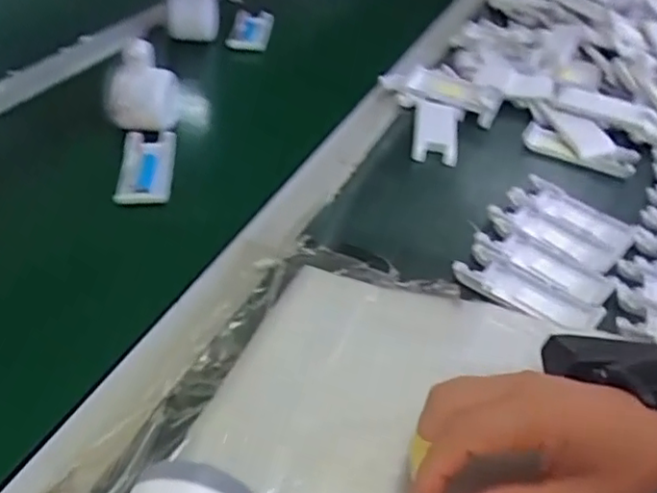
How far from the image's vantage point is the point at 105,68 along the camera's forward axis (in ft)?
1.90

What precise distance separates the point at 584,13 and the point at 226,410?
0.65 meters

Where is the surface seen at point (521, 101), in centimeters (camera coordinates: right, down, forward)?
(20.8, -15.6, 69.1)

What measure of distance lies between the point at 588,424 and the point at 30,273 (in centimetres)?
60.9

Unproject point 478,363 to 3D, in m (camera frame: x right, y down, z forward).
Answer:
(0.097, 0.075, 0.413)

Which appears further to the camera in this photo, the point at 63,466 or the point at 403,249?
the point at 403,249

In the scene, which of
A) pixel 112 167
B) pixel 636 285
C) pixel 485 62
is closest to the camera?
pixel 636 285

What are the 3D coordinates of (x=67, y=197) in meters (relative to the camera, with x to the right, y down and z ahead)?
(-0.269, -0.050, 0.665)

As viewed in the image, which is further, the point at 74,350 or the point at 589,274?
the point at 74,350

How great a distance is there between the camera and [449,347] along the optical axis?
42.1cm

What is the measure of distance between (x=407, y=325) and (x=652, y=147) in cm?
36.1

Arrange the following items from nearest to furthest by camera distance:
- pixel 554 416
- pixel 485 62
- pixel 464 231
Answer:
pixel 554 416, pixel 464 231, pixel 485 62

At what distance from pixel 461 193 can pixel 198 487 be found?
1.278 ft

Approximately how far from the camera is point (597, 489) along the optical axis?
11.87 inches

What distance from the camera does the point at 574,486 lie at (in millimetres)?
300

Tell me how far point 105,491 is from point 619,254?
0.40m

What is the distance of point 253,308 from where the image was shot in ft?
1.42

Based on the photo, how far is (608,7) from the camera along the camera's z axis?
762mm

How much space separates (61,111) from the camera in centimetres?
61.8

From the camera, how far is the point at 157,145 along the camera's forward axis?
0.58 meters

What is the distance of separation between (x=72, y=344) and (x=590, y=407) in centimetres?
59.3

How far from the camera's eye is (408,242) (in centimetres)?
52.6
